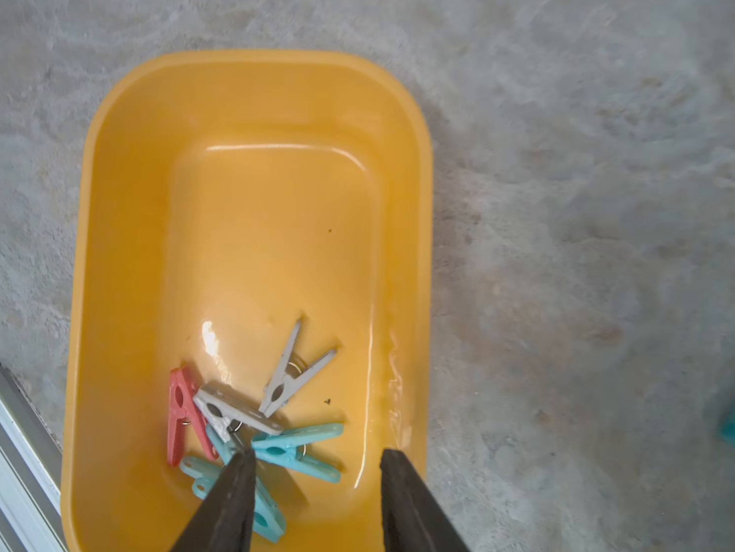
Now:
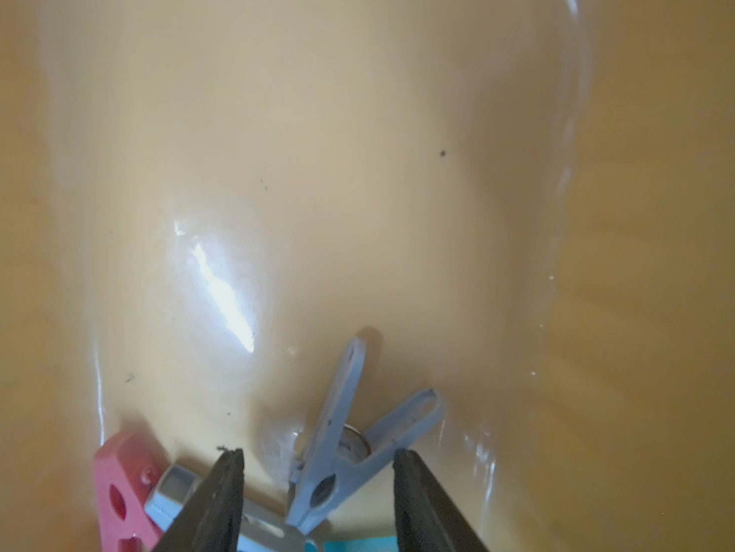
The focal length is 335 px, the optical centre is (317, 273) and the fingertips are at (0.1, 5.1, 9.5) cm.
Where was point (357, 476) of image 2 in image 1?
[295, 385]
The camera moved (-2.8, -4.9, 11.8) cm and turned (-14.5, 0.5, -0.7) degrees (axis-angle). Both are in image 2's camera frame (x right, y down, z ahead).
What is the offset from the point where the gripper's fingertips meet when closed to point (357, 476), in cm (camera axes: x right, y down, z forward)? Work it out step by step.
Match in image 1: (295, 385)
Lens distortion: small
Without the rotation = (295, 385) rotated by (14.5, -0.5, 0.7) degrees = (292, 296)
Parallax in y = 296 - 476 = -180 px
Pixels from centre = 296 - 273 = 23 px
Depth = (focal length × move down - pixels from centre × move ahead) / parallax = (335 × (-4.9) - 23 × 11.8) / (-180) = (-1641.5 - 271.4) / (-180) = -1912.9 / (-180) = 10.6 cm
Right of the camera ≈ 1.3 cm
Down from the camera ≈ 6.0 cm
Offset = (right, down, depth) - fingertips = (1.3, 6.0, 10.6) - (0.1, 5.1, 9.5) = (1.2, 0.9, 1.1) cm
Is that point where the fingertips would close? maybe
